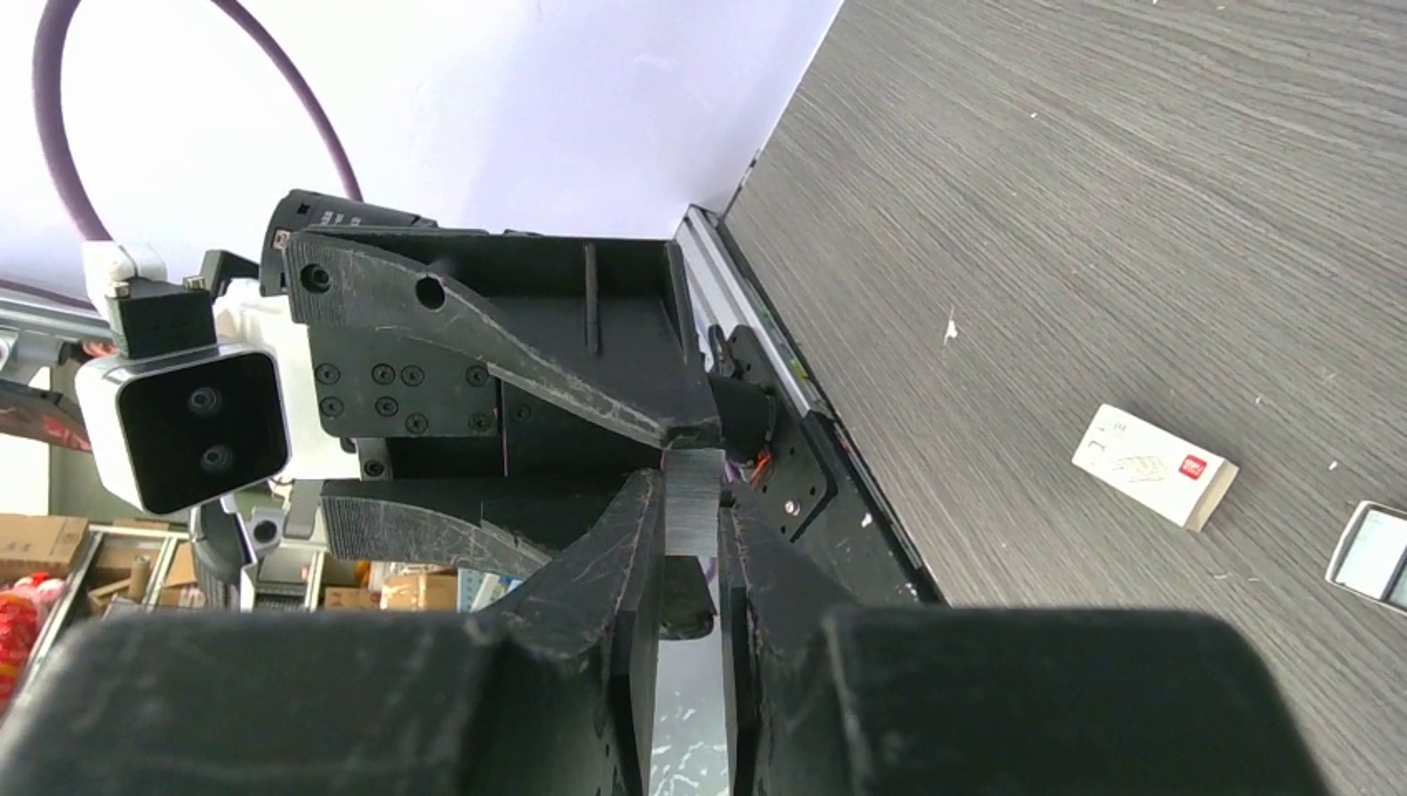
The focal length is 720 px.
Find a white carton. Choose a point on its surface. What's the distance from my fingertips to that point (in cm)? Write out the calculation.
Where the fingertips would meet: at (692, 482), depth ≈ 14.9 cm
White carton: at (1175, 476), depth ≈ 28.3 cm
Forward = object depth - fingertip depth = 28.3 - 14.9 = 13.4 cm
Right of the fingertips ≈ 19.0 cm
Down from the fingertips ≈ 1.4 cm
Distance = √(forward² + right² + down²) = √(13.4² + 19.0² + 1.4²) = 23.3 cm
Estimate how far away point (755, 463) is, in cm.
54.1
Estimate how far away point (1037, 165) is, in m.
0.390
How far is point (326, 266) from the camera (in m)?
0.177
